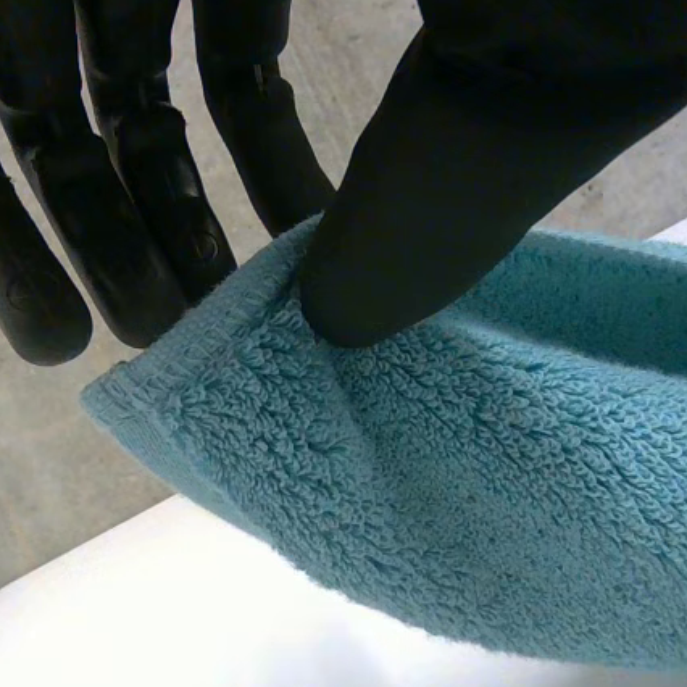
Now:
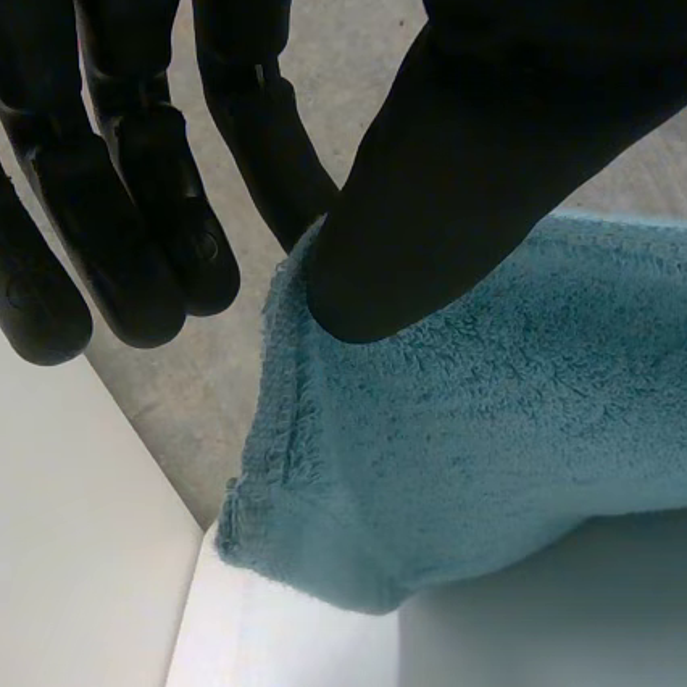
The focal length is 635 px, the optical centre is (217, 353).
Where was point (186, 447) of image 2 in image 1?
out of view
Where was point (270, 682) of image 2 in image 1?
out of view
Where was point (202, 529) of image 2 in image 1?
out of view
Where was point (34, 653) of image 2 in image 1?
out of view
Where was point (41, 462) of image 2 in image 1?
out of view
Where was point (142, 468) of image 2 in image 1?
out of view
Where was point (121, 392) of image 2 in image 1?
out of view
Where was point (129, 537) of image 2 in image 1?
out of view
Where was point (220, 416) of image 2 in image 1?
out of view
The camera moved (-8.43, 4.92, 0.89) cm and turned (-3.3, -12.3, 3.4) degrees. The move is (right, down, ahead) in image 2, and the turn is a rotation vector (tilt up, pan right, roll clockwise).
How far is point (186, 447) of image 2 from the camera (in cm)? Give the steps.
In image 1: out of view, so can't triangulate
Estimated depth ≈ 67.7 cm
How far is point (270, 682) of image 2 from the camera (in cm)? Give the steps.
In image 1: out of view, so can't triangulate
Estimated depth ≈ 37.3 cm
